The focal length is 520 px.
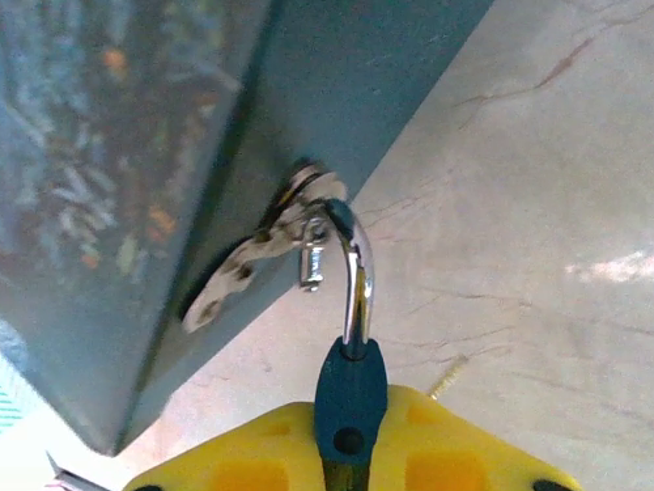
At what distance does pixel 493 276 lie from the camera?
12.7 cm

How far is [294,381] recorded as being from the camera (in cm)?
20.6

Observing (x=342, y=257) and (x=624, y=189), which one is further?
(x=342, y=257)

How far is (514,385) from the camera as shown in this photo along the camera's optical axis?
0.461 feet

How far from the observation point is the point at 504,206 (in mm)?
116

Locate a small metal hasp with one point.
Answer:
(267, 250)

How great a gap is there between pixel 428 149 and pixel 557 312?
0.049 metres

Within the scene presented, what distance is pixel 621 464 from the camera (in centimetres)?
13.2

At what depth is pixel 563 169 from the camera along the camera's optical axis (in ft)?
0.341

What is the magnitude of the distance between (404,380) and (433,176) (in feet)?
0.243

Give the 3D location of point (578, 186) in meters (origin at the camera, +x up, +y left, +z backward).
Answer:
(0.012, -0.052, -0.104)

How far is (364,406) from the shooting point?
79mm

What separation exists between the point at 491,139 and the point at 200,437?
0.836ft

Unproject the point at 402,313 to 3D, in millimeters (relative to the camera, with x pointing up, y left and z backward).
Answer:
(-20, -22, -152)

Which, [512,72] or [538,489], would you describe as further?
[512,72]

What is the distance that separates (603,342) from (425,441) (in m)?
0.068

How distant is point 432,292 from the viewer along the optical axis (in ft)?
0.463

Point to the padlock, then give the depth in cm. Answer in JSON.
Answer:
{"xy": [349, 389], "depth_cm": 8.1}
